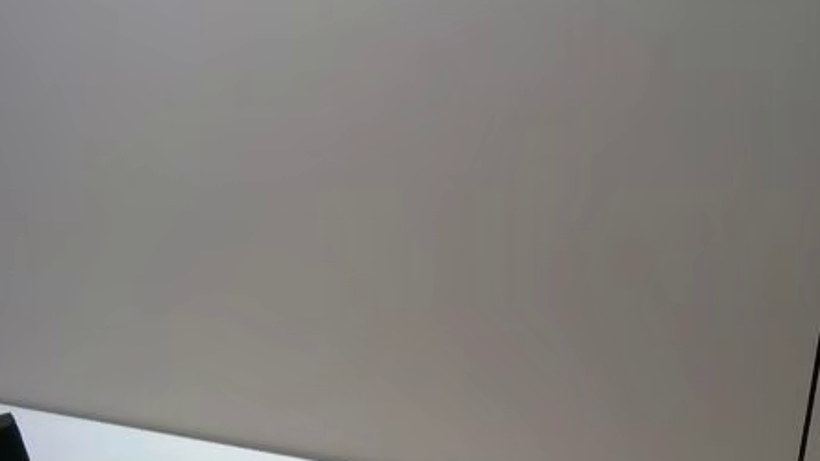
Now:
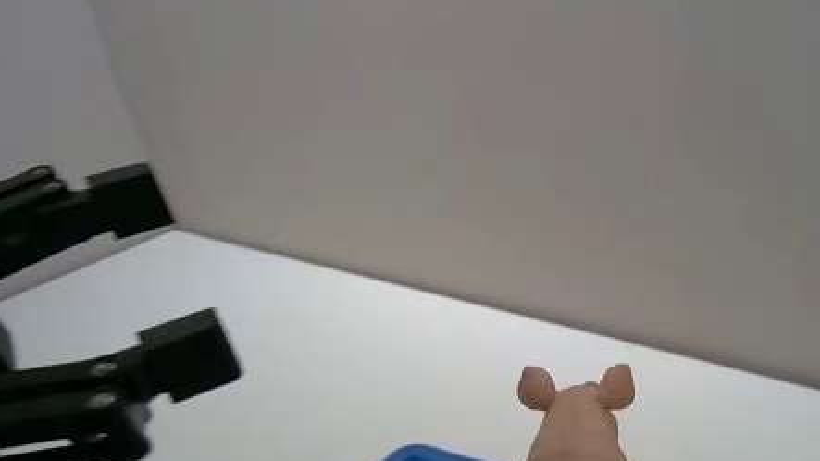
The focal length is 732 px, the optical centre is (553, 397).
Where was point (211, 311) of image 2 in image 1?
[9, 415]
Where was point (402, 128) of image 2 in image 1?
[178, 290]
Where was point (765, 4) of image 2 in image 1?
[480, 204]
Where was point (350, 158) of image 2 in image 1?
[125, 316]
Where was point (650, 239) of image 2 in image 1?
[406, 383]
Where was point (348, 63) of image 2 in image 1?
[127, 233]
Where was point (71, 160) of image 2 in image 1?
out of view
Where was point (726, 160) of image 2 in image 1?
[462, 318]
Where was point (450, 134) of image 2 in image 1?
[225, 295]
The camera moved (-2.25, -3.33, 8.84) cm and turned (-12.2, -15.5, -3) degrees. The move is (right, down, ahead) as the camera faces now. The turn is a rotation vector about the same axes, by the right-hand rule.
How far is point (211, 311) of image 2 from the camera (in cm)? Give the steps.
Same point in image 1: (9, 415)
Lens distortion: small
With the camera's turn undone = (9, 415) rotated by (12.2, 15.5, 3) degrees = (267, 245)
Shift in y = 245 - 311 = -66 px
Pixels from centre = 245 - 397 = -152 px
Depth = (focal length * move down - pixels from centre * move ahead) / shift = (732 * (-3.33) - (-152) * 8.84) / (-66) = (-2437.56 - (-1343.68)) / (-66) = -1093.88 / (-66) = 16.6 cm
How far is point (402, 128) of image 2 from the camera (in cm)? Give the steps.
Same point in image 1: (178, 290)
Lens distortion: small
With the camera's turn undone = (178, 290) rotated by (12.2, 15.5, 3) degrees = (399, 127)
Shift in x = 399 - 402 = -3 px, too small to triangulate
Estimated depth: about 59.9 cm
